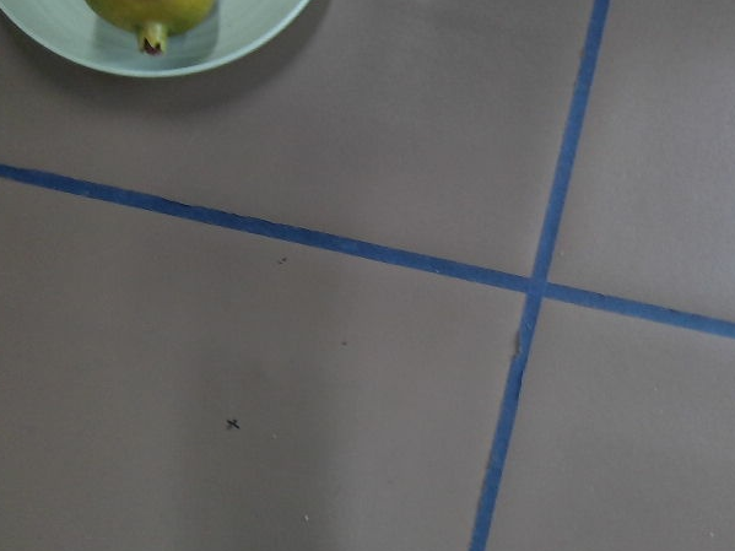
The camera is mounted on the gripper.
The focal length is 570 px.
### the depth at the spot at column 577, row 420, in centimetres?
The camera is 35.7 centimetres from the spot at column 577, row 420.

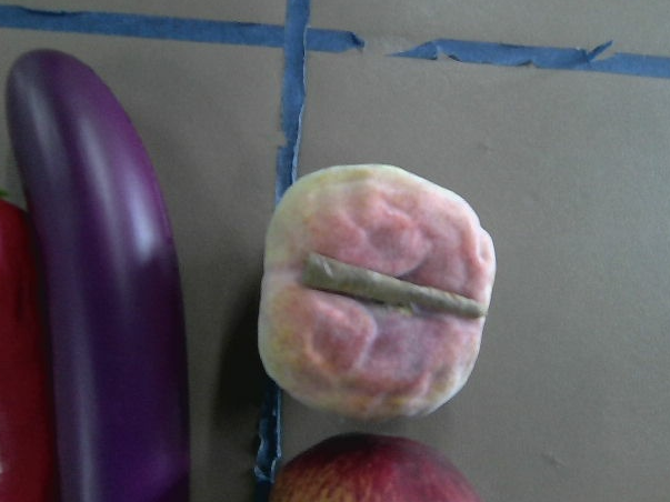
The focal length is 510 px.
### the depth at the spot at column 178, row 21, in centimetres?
The camera is 21.0 centimetres from the spot at column 178, row 21.

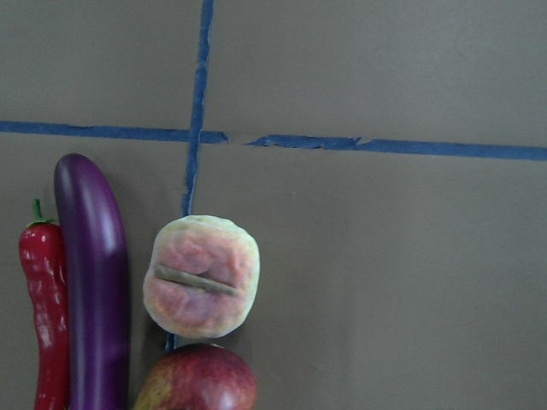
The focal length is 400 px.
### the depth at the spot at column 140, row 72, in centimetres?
The camera is 33.1 centimetres from the spot at column 140, row 72.

